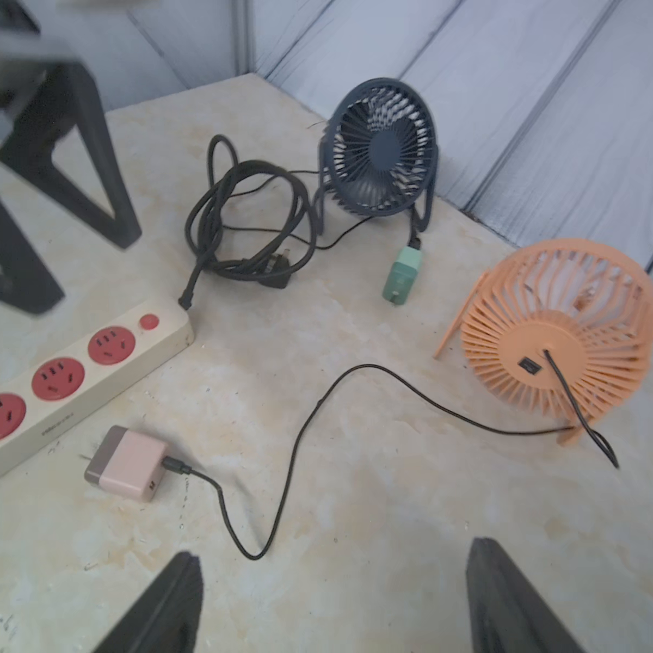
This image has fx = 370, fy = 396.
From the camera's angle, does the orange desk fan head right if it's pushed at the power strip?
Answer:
No
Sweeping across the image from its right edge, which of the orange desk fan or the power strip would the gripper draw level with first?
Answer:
The orange desk fan
